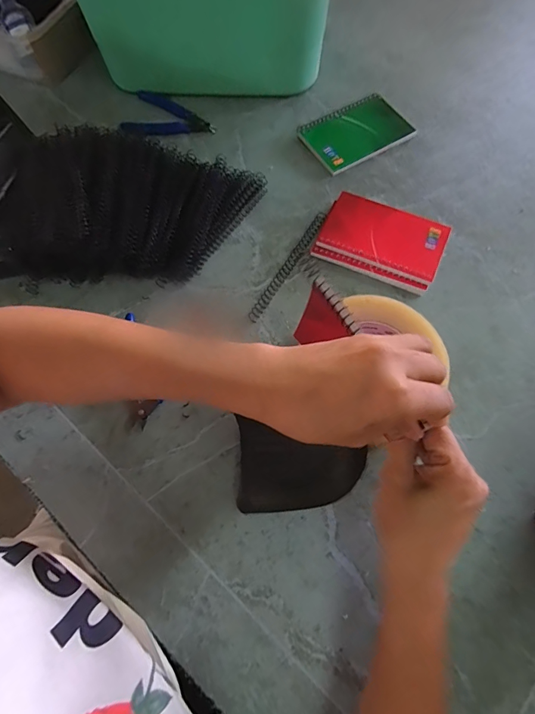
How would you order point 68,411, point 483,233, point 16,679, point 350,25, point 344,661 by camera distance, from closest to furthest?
1. point 16,679
2. point 344,661
3. point 68,411
4. point 483,233
5. point 350,25

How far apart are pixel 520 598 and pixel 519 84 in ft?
2.171

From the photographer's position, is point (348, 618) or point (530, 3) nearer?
point (348, 618)

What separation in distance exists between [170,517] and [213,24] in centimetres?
56.0

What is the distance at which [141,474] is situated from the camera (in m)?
0.370

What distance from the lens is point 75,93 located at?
0.583 metres

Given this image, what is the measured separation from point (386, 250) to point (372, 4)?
50.5cm

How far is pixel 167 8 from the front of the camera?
46.6 centimetres

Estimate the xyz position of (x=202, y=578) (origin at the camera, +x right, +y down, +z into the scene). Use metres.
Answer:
(-0.055, 0.187, 0.336)

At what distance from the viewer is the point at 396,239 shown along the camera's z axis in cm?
43.9

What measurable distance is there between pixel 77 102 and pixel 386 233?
49.0 cm

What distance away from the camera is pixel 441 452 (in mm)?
245

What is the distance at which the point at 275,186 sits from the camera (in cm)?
49.6

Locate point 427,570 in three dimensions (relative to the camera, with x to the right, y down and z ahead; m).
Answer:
(0.094, 0.126, 0.234)

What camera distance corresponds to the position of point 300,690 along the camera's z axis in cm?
30.6

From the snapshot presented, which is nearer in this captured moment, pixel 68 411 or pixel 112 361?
pixel 112 361

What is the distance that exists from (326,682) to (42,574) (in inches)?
9.03

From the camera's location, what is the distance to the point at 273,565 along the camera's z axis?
0.338m

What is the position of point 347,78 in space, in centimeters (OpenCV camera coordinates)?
(11.3, -39.5, 56.5)

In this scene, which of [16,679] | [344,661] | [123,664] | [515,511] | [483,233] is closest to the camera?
[16,679]

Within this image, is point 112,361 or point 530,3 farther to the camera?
point 530,3

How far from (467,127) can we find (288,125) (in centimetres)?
24.4

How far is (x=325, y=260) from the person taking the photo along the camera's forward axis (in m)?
0.449
